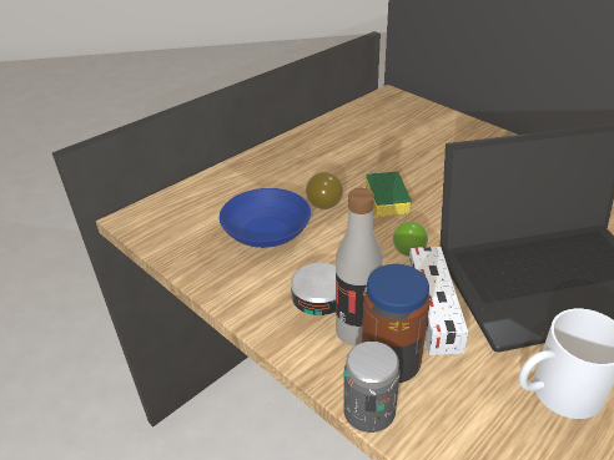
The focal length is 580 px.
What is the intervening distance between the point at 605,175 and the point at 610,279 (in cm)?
17.4

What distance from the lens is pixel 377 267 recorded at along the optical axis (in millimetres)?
710

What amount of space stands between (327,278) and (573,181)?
42.6cm

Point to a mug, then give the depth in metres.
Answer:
(572, 375), 0.642 metres

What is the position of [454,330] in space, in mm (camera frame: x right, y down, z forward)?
(194, 133, 742)

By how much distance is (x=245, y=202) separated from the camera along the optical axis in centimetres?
102.1

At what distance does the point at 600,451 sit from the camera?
0.645 metres

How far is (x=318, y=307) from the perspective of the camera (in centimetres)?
82.0

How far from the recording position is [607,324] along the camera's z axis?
67.7cm

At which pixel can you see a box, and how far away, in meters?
(443,303), 0.782 meters

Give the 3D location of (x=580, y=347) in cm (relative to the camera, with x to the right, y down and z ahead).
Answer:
(35.6, 15.3, 72.1)

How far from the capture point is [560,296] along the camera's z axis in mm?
830

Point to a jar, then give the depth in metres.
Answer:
(397, 313), 0.654 metres

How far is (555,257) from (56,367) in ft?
4.419

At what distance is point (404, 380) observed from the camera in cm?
72.9

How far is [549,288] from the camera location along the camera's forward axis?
84.2cm

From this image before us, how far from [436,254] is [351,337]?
193mm
